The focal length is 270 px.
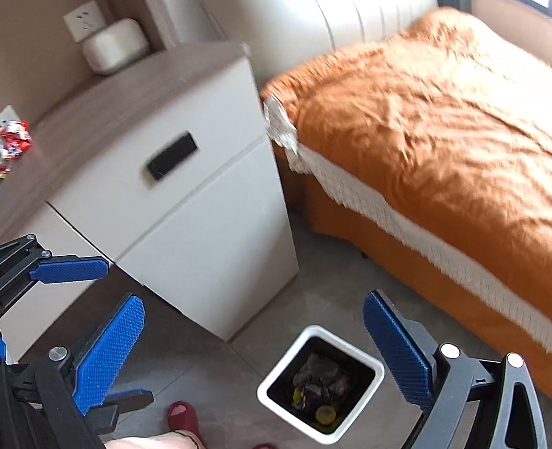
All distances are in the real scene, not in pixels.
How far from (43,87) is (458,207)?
3.079ft

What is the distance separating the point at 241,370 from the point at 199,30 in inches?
39.28

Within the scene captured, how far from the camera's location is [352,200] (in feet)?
2.049

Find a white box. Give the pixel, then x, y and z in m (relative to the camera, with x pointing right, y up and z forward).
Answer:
(115,45), at (-0.293, 0.336, 0.358)

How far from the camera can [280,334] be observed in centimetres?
84.5

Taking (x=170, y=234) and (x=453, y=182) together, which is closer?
(x=170, y=234)

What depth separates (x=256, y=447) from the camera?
0.619m

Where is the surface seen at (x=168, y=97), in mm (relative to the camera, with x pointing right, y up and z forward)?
(-121, 145, 268)

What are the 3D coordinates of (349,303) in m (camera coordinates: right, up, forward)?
(0.250, -0.264, 0.867)

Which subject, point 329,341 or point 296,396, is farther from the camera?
point 296,396

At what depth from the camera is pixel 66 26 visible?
345mm

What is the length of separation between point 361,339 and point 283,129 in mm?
669

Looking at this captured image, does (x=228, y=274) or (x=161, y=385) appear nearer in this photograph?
(x=228, y=274)

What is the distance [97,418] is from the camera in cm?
7.6

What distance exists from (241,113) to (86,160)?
23.5 cm

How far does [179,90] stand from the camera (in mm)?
273

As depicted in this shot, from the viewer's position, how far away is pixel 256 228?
0.570 metres

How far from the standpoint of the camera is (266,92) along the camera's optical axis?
584 mm
